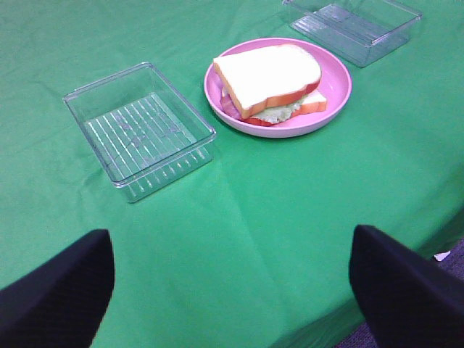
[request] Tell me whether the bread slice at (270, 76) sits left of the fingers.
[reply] No.
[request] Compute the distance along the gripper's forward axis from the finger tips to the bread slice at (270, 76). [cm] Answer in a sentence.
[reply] The forward distance from the fingertips along the gripper's axis to the bread slice at (270, 76) is 39.3 centimeters.
